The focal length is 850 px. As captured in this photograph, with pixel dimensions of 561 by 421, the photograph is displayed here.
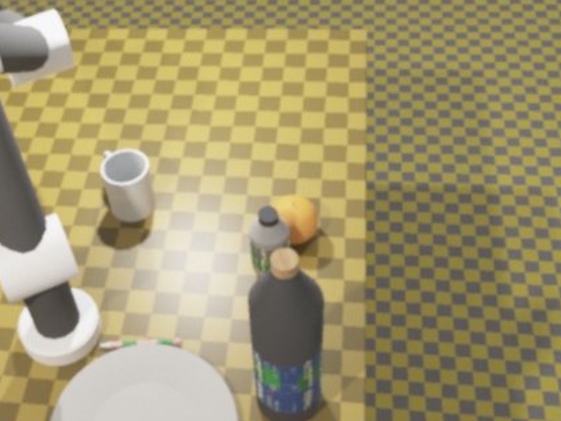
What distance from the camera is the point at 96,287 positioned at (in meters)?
1.280

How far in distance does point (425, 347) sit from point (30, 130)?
1148 millimetres

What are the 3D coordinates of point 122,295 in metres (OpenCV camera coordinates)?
(-0.240, 0.130, 1.270)

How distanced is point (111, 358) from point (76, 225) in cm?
27.5

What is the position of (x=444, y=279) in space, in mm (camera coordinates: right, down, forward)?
(425, 181, 2288)

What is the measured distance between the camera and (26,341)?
117.8 centimetres

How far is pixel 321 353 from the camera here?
1.042 metres

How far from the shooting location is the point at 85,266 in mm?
1307

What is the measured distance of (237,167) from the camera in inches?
56.52

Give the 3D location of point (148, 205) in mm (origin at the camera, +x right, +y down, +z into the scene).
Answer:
(-214, -9, 1355)

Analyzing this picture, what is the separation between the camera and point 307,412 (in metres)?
1.115

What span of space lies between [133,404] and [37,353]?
157 mm

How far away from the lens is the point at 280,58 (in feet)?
5.294

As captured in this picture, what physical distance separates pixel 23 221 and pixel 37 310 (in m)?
0.157

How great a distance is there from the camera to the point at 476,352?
214.7 cm

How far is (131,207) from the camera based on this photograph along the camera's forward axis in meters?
1.337
